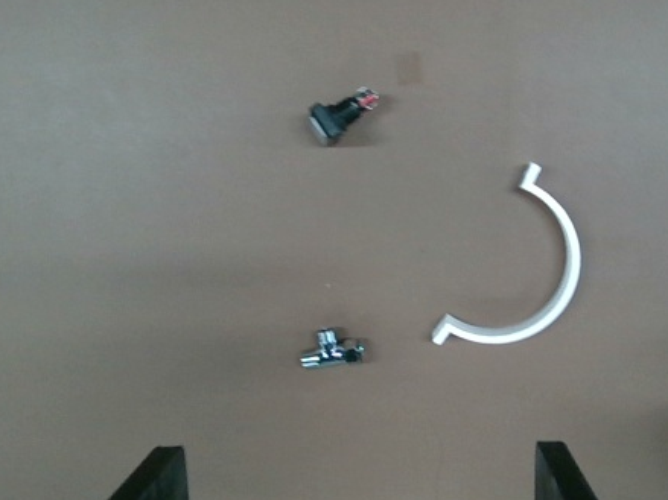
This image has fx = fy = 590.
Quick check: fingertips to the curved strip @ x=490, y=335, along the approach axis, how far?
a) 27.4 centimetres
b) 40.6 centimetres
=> b)
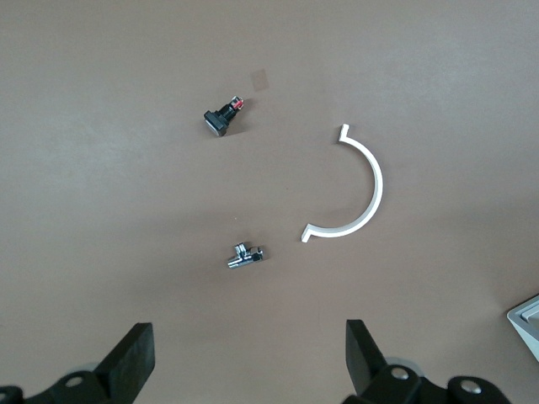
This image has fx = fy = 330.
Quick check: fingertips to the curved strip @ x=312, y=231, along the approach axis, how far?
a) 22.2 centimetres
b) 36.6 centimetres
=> b)
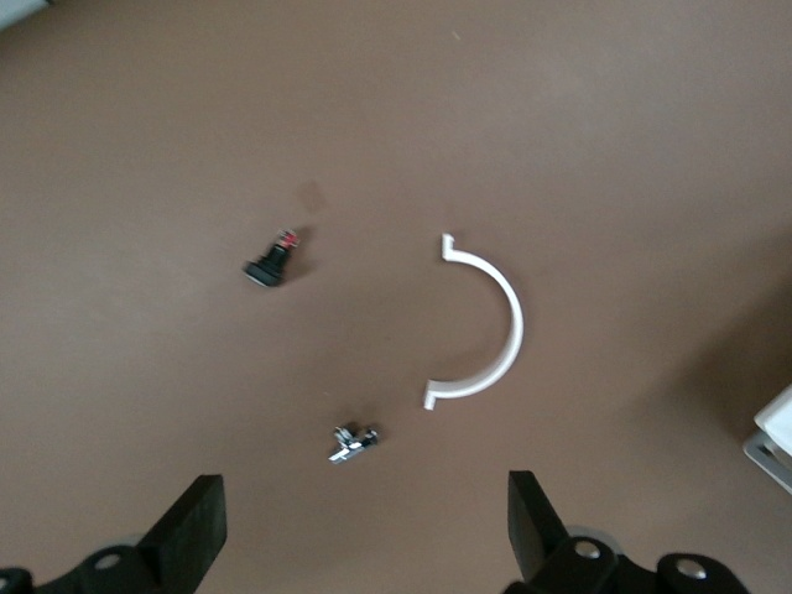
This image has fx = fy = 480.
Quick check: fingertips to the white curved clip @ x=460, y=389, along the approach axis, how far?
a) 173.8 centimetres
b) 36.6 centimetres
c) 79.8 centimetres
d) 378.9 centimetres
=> b)
